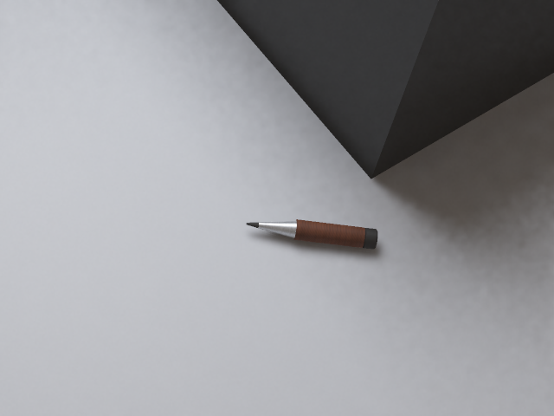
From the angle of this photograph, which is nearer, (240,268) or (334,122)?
(240,268)

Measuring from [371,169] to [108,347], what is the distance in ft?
0.856

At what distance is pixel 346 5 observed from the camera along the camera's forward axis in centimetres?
82.3

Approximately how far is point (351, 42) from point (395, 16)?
69 millimetres

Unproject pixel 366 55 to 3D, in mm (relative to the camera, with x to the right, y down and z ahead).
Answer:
(68, -115, 833)

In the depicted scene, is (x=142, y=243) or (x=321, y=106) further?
(x=321, y=106)

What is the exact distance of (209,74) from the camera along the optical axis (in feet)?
3.115

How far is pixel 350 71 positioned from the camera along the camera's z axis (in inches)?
33.98

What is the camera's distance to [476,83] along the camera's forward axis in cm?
89.7

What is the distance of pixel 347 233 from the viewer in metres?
0.867

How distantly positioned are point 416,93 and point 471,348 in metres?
0.200

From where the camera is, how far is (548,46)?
3.074ft

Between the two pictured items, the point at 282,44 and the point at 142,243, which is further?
the point at 282,44

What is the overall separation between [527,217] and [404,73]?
0.636ft

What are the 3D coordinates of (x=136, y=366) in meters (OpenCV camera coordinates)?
(-0.102, 0.115, 0.804)

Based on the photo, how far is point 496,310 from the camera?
867 mm

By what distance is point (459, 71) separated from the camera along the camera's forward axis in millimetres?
852
